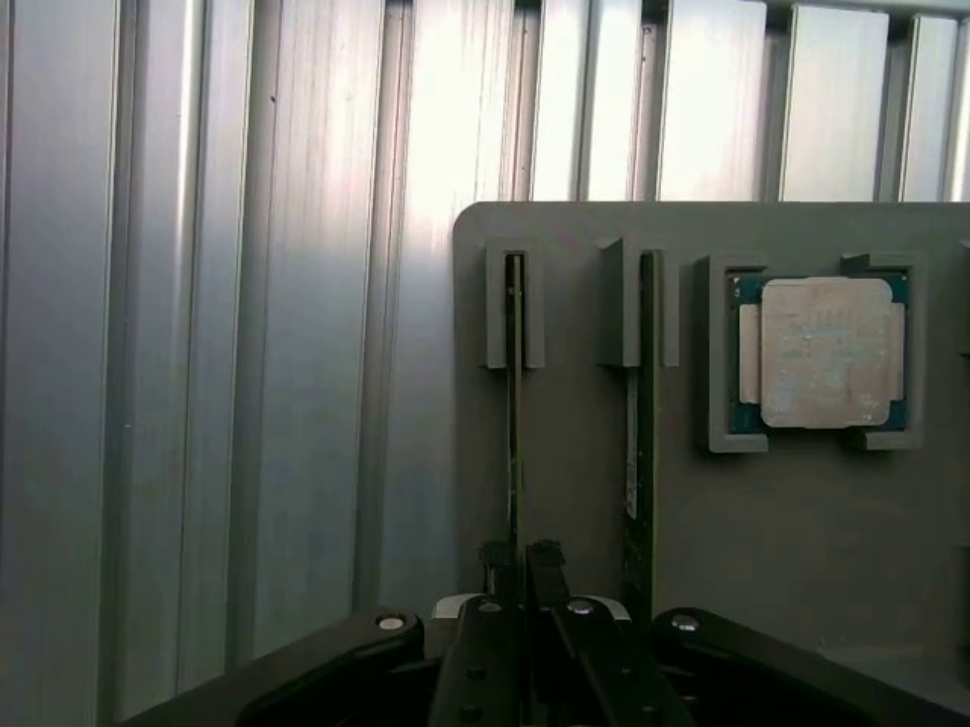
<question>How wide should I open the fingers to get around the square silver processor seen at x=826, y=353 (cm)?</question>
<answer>4.2</answer>
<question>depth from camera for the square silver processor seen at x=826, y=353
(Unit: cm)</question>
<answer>17.0</answer>
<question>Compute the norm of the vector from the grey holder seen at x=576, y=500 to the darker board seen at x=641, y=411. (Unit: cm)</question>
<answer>3.6</answer>
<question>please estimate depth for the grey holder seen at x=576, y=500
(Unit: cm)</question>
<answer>18.2</answer>
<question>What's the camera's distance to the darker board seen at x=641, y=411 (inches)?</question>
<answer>6.5</answer>
